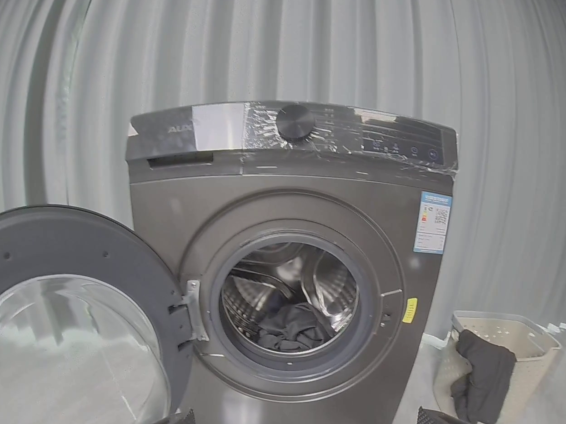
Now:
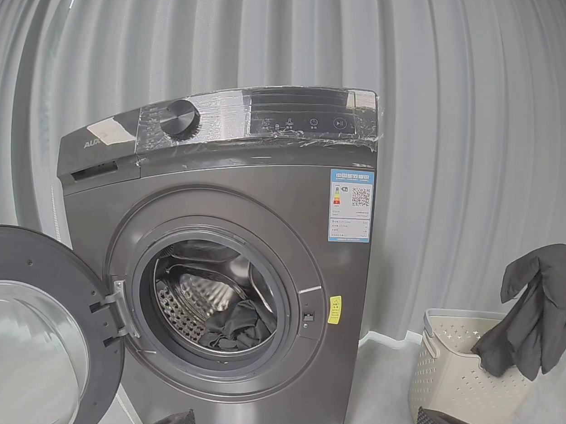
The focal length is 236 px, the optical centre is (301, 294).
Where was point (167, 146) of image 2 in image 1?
[280, 148]
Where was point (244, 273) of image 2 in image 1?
[291, 276]
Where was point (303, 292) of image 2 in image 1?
[385, 294]
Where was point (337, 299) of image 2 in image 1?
[413, 301]
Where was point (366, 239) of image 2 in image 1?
[441, 251]
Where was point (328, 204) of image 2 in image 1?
[417, 220]
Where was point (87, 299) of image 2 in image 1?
[166, 299]
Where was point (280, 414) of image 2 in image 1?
[342, 409]
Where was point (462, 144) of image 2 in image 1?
[478, 163]
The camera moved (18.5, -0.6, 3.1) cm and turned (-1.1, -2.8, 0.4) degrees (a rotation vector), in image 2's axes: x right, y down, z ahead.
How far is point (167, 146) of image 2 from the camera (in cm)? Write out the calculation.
Match in image 1: (280, 148)
Lens distortion: too large to triangulate
Depth ≈ 29.4 cm
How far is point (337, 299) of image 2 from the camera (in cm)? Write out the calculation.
Match in image 1: (413, 301)
Lens distortion: too large to triangulate
Depth ≈ 41.0 cm
